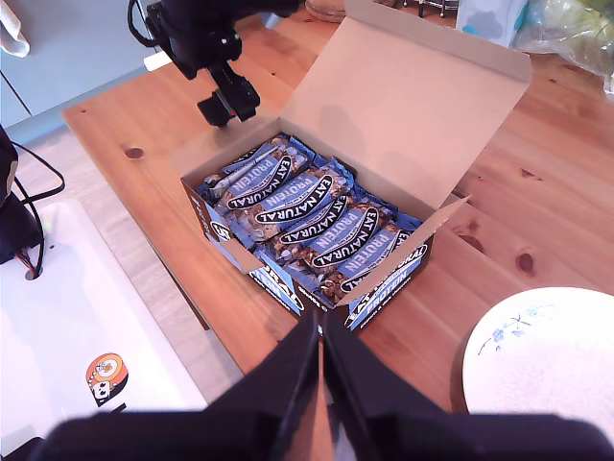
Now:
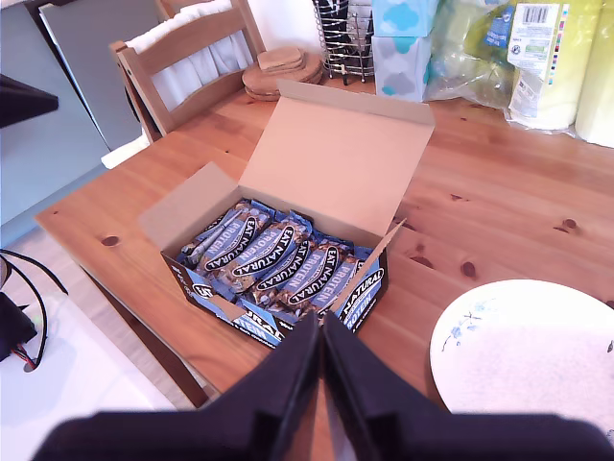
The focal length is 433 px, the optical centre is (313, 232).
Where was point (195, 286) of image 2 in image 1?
[213, 224]
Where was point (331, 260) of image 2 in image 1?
[369, 224]
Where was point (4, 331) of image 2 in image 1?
[8, 233]
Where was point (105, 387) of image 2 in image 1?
[104, 312]
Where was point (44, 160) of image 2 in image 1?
[88, 52]
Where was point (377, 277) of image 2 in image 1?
[418, 253]
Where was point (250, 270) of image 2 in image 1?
[276, 218]
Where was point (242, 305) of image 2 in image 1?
[259, 257]
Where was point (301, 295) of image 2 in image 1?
[328, 258]
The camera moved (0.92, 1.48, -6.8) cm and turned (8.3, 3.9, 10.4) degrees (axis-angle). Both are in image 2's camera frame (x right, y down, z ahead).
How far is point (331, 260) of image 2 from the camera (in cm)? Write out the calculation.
Same point in image 1: (369, 224)
Lens distortion: small
Corrected for the turn = (369, 224) rotated by (-8.3, -3.9, -10.4) degrees = (343, 279)
Parallax in y = 279 - 260 = 19 px
Pixels from centre = 279 - 232 = 47 px
Depth = (focal length * move down - pixels from centre * move ahead) / parallax = (433 * 1.48 - 47 * (-6.8)) / 19 = (640.84 - (-319.6)) / 19 = 960.44 / 19 = 50.5 cm
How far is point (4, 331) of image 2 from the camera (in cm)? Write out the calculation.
Same point in image 1: (8, 233)
Lens distortion: small
Corrected for the turn = (8, 233) rotated by (-8.3, -3.9, -10.4) degrees = (-34, 360)
Parallax in x = -34 - 4 = -38 px
Pixels from centre = -34 - 313 = -347 px
Depth = (focal length * move right - pixels from centre * move ahead) / parallax = (433 * 0.92 - (-347) * (-6.8)) / (-38) = (398.36 - 2359.6) / (-38) = -1961.24 / (-38) = 51.6 cm
